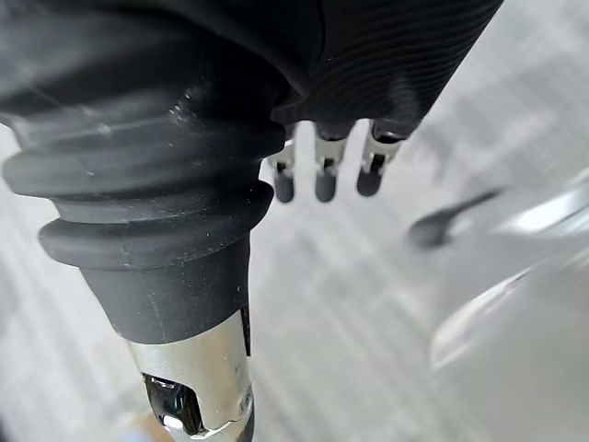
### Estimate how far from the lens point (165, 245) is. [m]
0.058m

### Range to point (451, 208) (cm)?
51.8cm

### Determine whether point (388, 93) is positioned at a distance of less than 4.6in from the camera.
Yes

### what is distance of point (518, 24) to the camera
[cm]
44.7cm

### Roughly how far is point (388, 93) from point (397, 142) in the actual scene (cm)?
4.9cm

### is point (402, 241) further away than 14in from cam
Yes

